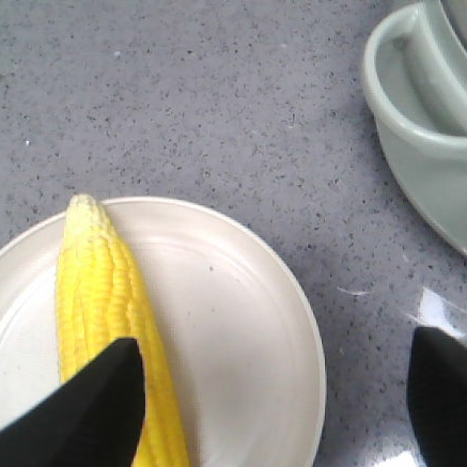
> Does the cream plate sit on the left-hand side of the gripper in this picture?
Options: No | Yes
Yes
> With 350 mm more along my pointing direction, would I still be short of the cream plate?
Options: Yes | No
No
